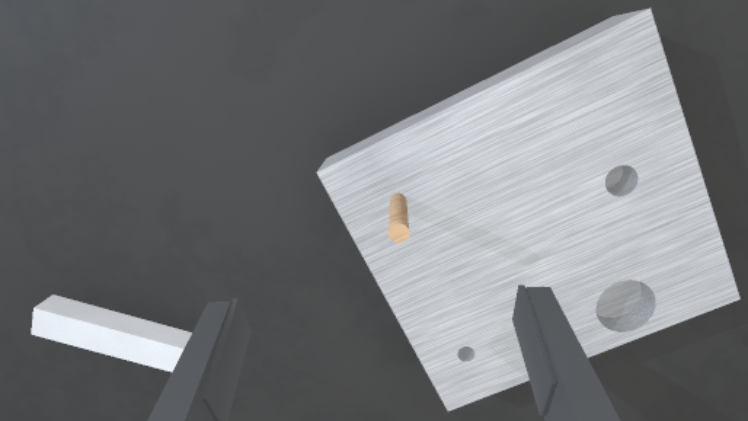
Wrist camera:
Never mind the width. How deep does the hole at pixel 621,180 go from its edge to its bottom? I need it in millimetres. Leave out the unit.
13
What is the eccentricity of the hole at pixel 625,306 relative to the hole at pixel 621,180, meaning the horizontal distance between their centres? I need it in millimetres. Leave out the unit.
60
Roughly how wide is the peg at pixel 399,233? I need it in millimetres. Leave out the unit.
7
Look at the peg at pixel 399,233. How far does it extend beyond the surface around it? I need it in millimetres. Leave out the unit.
38
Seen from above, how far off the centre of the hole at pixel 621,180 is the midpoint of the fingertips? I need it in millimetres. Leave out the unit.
103
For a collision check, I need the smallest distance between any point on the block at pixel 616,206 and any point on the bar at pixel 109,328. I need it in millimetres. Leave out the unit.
109
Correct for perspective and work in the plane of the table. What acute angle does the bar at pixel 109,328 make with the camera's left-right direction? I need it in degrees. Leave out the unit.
17
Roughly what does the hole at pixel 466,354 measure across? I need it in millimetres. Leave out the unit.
8
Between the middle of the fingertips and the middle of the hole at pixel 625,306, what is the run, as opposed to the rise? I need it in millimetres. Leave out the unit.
116
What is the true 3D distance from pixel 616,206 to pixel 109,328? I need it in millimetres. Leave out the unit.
255
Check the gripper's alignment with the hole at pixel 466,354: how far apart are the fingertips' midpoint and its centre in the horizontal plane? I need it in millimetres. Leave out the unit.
74
